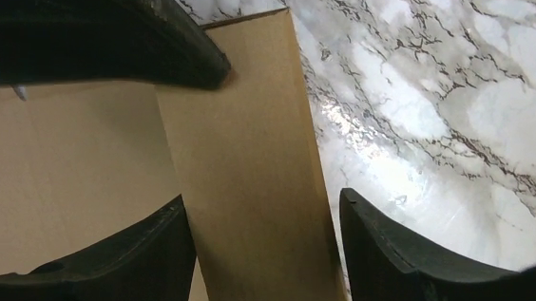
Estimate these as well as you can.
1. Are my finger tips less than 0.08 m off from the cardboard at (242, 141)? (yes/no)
Yes.
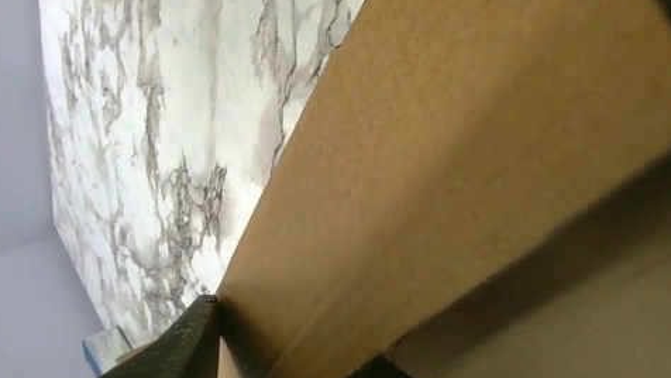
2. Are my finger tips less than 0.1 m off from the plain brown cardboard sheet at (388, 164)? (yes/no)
Yes.
